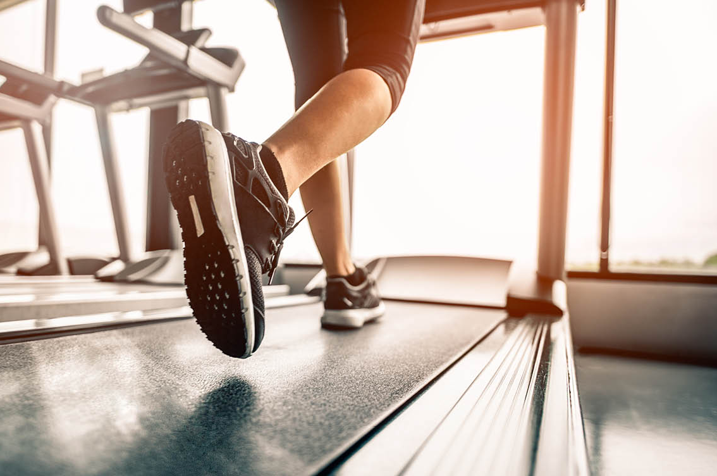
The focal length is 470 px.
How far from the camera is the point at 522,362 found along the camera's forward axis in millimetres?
839

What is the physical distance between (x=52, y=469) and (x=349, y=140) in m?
0.56

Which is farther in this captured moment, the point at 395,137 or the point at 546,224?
the point at 395,137

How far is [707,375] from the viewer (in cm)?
161

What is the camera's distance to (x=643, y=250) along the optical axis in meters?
1.98

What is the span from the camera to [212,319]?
630 mm

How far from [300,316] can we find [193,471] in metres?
0.99

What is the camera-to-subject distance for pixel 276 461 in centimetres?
39

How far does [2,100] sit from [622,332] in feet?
10.7

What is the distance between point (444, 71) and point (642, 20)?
0.84m

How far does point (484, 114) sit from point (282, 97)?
1015 millimetres

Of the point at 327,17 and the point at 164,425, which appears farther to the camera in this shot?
the point at 327,17

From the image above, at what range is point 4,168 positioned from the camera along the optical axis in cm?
317

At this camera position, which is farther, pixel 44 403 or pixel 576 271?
pixel 576 271

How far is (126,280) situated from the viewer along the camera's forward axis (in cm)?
213

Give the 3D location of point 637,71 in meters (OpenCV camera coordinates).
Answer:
(1.18, -0.70, 1.99)

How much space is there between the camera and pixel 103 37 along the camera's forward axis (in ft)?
9.75

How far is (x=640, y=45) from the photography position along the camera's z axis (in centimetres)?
199

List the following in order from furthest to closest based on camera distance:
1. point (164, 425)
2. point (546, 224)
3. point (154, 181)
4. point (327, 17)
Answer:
1. point (154, 181)
2. point (546, 224)
3. point (327, 17)
4. point (164, 425)

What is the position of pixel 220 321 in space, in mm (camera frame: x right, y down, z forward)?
(-186, 112, 623)

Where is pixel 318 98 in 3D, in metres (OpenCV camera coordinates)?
(-0.06, -0.22, 0.73)

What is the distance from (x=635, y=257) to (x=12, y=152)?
3.88 m

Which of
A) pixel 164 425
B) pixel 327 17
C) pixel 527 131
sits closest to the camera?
pixel 164 425
